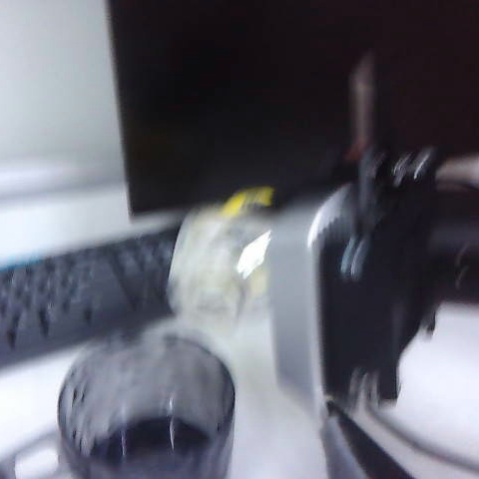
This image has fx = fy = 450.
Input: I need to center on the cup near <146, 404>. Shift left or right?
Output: Left.
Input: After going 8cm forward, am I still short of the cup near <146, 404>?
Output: Yes.
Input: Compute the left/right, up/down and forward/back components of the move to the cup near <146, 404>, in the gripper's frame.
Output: 1.6cm to the left; 11.6cm down; 10.6cm forward.
